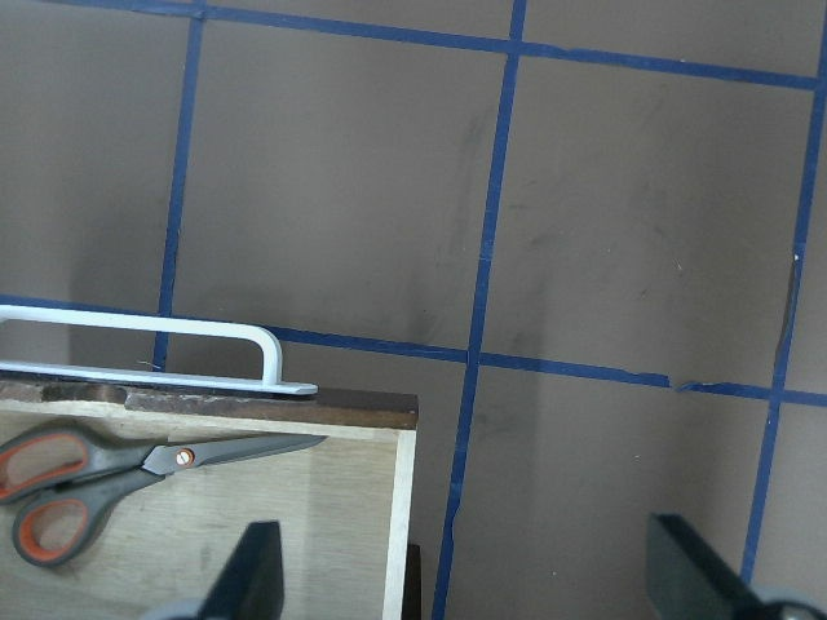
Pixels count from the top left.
- How far is the handle at (65, 519) in front of your fingers, counting only the direction they point? Tell me briefly.
- 18.7 centimetres ahead.
- What lateral offset do the fingertips have to make up to be aligned with the handle at (65, 519)? Tell me briefly.
- Just about 22.1 centimetres left.
